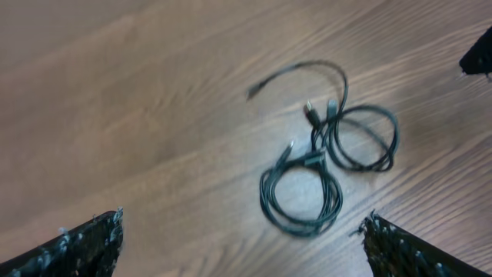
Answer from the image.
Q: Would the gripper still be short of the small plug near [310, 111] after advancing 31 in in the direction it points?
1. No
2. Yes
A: 1. No
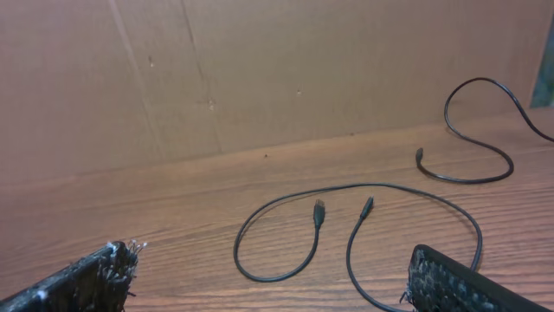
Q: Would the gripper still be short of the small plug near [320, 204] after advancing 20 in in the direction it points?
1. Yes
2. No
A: 2. No
